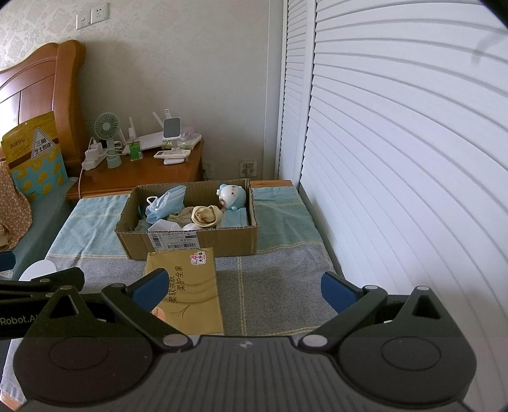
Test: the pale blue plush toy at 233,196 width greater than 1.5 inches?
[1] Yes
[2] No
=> [1] Yes
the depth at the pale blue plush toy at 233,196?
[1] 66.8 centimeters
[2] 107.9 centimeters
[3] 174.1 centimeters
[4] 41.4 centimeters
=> [4] 41.4 centimeters
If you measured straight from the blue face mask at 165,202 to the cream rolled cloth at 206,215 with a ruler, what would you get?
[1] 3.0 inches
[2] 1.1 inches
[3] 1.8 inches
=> [1] 3.0 inches
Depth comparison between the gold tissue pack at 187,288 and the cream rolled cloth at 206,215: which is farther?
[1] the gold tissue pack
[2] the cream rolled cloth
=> [2] the cream rolled cloth
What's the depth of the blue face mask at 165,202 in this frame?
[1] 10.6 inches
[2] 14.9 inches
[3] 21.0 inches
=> [2] 14.9 inches
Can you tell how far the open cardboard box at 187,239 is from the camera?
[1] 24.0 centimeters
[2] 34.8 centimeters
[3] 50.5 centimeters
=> [2] 34.8 centimeters
